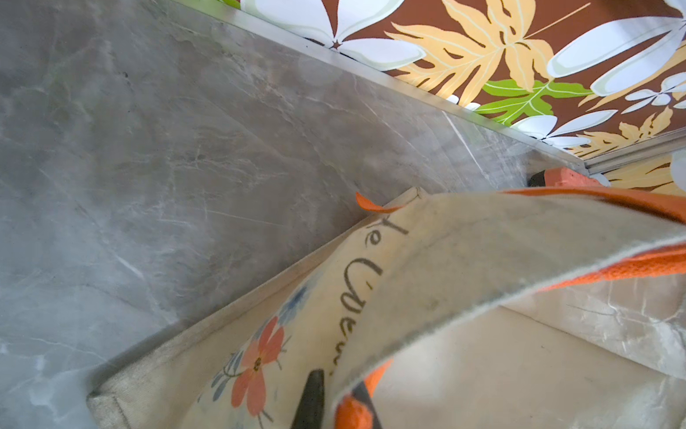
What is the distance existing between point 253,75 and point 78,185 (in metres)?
0.166

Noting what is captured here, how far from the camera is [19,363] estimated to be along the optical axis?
160 millimetres

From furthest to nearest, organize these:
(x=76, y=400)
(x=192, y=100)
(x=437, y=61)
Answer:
(x=437, y=61), (x=192, y=100), (x=76, y=400)

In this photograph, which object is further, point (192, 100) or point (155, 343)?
point (192, 100)

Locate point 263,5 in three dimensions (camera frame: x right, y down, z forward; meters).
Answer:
(-0.084, -0.206, 0.315)

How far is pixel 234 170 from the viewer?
25.2 cm

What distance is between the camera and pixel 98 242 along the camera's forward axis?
0.191m

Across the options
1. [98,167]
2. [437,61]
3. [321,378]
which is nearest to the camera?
[321,378]

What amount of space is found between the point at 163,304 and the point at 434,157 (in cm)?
34.6

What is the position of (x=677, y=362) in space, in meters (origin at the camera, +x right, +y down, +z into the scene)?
(0.234, 0.098, 0.212)

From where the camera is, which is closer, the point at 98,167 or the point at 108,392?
the point at 108,392

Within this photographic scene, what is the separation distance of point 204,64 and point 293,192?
129 millimetres

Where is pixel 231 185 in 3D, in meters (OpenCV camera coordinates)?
(-0.095, -0.022, 0.248)

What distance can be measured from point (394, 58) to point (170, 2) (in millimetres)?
260

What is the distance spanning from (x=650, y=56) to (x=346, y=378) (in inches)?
23.38

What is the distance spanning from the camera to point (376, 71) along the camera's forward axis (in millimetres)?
393

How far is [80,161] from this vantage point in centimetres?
19.5

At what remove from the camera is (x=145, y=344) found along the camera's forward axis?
193 millimetres

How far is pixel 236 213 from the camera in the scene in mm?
245

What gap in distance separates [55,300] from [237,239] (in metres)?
0.115

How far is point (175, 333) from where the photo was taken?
20.3 centimetres

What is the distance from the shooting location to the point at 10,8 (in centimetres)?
19.3

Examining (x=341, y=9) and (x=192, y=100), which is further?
(x=341, y=9)
